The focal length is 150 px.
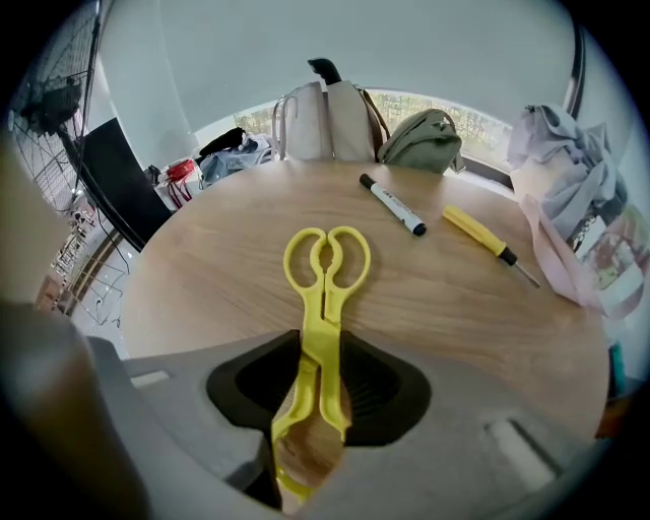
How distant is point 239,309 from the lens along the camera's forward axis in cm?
12.9

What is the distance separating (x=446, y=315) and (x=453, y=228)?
124 millimetres

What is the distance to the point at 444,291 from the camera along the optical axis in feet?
0.377

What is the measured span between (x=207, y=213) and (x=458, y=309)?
39.0cm

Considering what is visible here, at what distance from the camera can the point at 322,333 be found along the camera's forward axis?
10.9 cm

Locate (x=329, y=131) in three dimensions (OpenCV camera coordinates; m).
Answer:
(0.022, -0.306, 0.312)

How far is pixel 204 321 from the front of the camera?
12.3 cm

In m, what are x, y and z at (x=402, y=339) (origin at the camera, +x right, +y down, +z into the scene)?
(0.062, 0.062, 0.099)

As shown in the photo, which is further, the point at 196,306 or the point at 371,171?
the point at 371,171

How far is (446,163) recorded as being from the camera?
0.236m

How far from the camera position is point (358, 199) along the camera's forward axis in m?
0.214

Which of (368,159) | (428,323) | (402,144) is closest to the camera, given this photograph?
(428,323)

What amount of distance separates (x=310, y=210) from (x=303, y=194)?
0.169 feet

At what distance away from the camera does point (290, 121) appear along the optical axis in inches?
13.06

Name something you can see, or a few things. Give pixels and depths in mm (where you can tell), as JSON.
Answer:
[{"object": "black marker", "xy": [391, 204], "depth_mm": 181}, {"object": "yellow screwdriver", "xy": [481, 235]}]

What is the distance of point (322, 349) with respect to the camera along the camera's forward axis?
0.102m

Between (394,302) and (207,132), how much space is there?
3.839ft

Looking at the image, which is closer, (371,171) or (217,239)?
(217,239)
